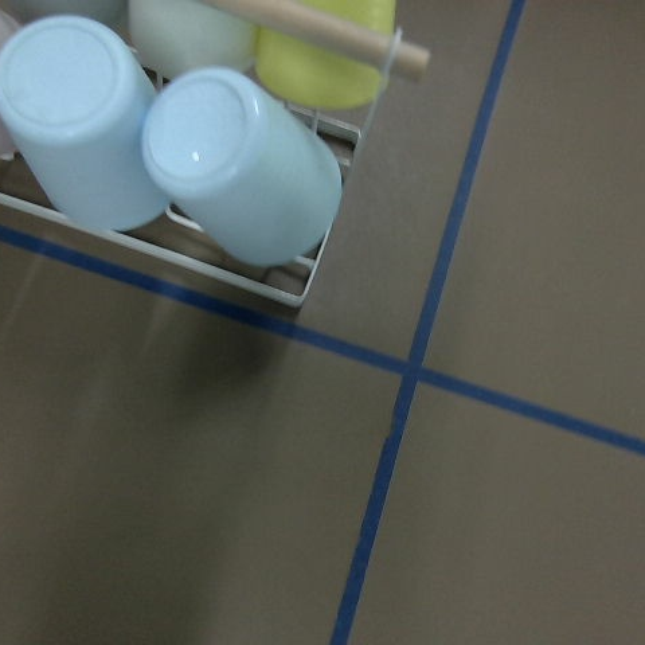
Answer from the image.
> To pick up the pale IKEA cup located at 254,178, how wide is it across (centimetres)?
6.1 centimeters
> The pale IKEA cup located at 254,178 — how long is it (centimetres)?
10.0 centimeters
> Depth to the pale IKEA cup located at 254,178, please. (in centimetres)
24.9 centimeters
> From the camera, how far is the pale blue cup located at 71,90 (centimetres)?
24.7 centimeters
